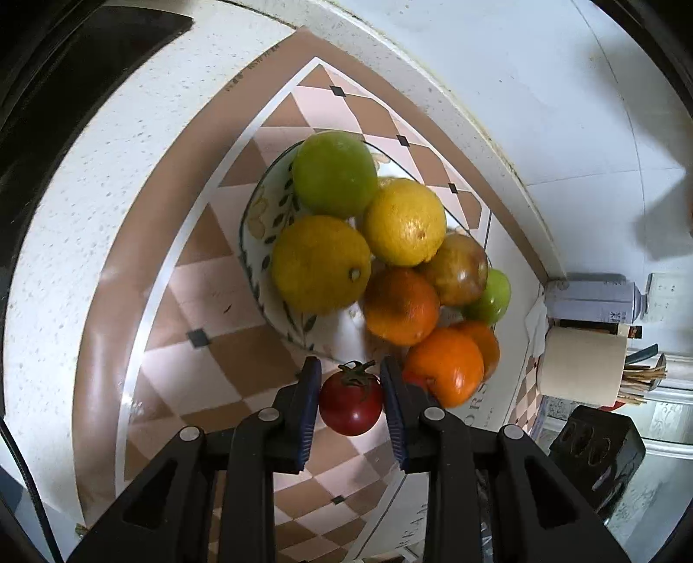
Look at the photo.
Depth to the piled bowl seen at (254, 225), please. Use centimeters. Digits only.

14.7

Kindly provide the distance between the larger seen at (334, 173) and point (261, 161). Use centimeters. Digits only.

7.4

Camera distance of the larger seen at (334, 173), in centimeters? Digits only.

13.2

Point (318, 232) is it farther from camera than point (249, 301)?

No.

